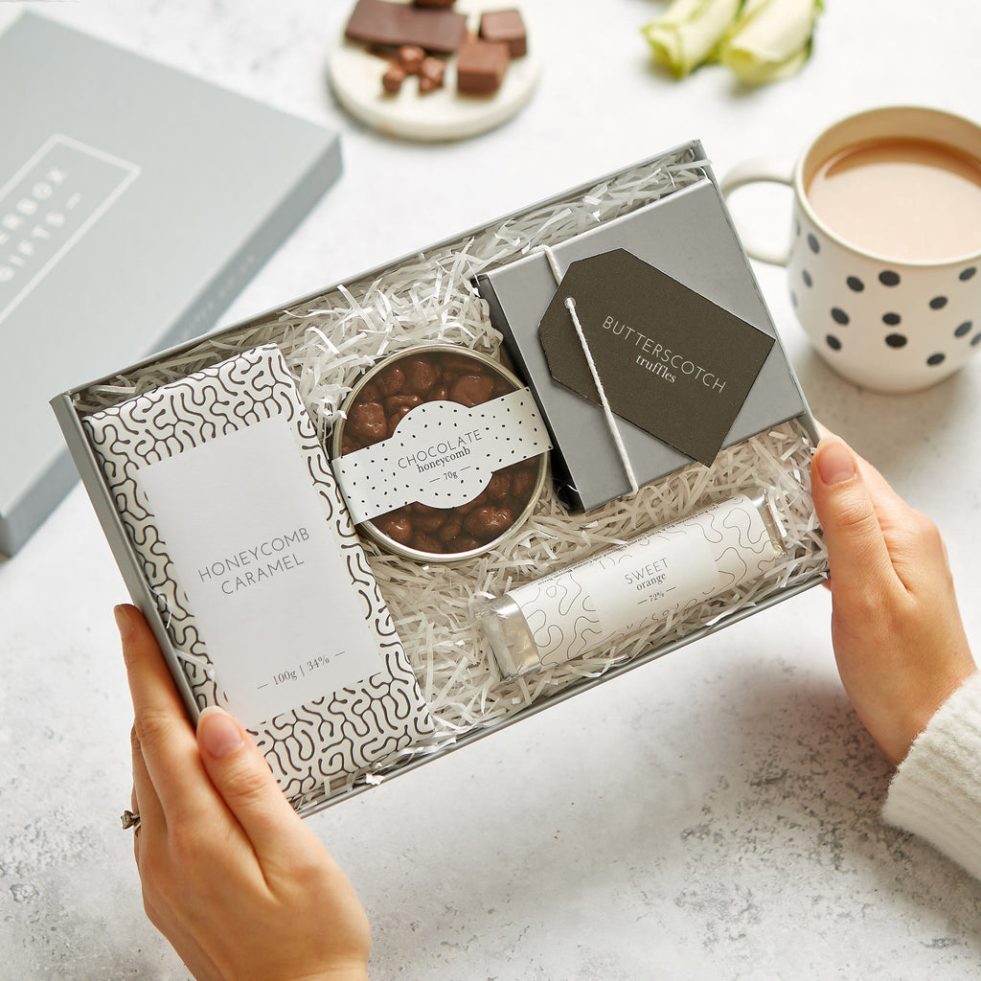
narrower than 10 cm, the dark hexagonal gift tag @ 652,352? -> Yes.
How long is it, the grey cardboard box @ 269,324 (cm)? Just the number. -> 25.5
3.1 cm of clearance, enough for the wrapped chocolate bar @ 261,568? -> No.
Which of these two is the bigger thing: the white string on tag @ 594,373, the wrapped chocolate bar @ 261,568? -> wrapped chocolate bar
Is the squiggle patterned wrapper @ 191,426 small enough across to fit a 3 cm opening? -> No.
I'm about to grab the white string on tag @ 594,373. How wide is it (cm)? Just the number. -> 0.2
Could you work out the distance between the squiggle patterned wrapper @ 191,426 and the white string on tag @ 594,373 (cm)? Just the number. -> 14.7
